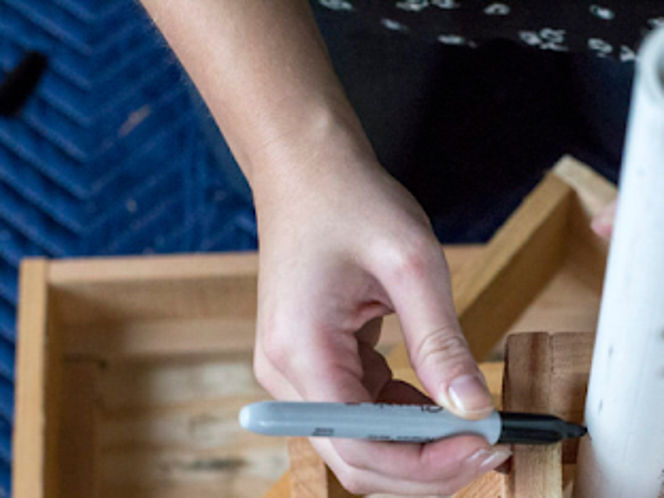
gripper aperture needed for the black marker, in mm? Digits only. 13
For this image, determine the depth of the white pvc pipe. [mm] Digits only. 587
How long do you think the black marker is, in mm? Digits only. 131
Distance between the white pvc pipe @ (645,296) and the black marker @ (399,424) please
[mm] Digits only. 142
